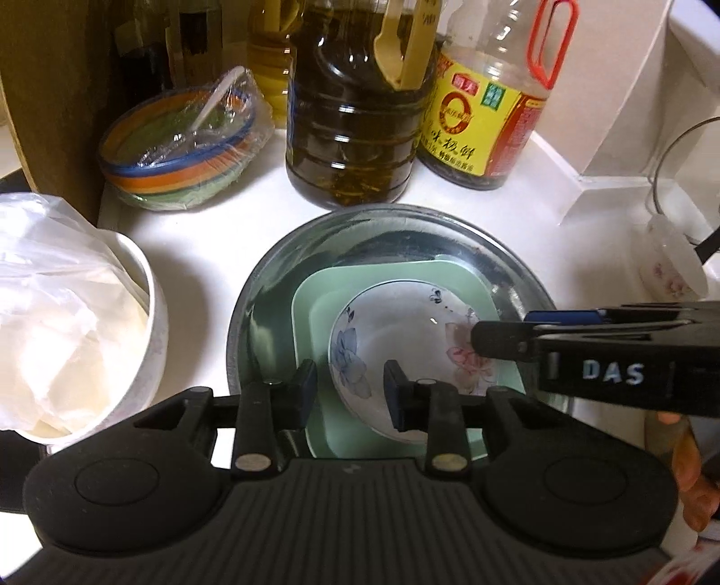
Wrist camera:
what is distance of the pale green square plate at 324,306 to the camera About 21.8 cm
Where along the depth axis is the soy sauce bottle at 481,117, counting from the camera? About 24.8 cm
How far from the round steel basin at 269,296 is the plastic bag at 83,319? About 10.8 cm
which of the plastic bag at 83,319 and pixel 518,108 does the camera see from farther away Pixel 518,108
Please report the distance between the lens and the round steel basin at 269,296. About 19.3 cm
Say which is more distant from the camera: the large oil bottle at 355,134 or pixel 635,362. The large oil bottle at 355,134
